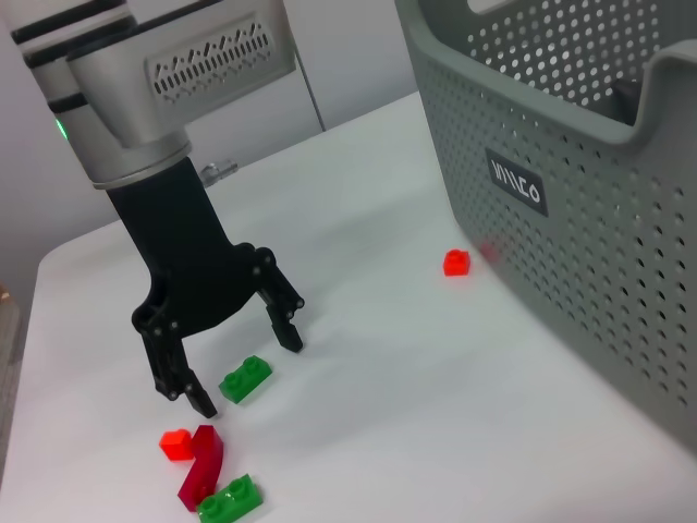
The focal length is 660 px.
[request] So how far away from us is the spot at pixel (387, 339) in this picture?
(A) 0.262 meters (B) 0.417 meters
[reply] B
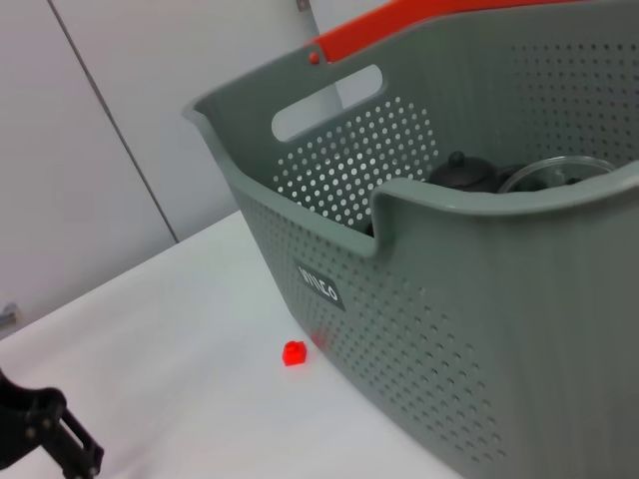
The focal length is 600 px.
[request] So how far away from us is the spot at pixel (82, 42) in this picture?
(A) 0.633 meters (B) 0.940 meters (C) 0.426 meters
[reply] A
